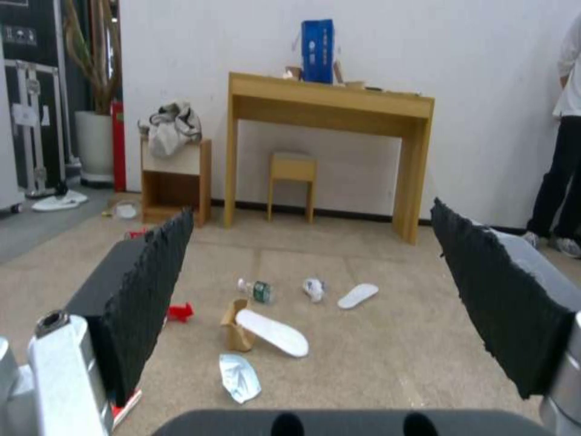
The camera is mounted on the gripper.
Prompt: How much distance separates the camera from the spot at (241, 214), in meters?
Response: 2.337 meters

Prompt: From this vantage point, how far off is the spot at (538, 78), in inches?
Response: 93.5 inches

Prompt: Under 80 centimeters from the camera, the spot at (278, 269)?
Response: No

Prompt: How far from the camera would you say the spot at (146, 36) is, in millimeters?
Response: 2252 millimeters

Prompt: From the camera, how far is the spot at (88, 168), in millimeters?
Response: 2508 millimeters

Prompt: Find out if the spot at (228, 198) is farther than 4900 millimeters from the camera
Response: No

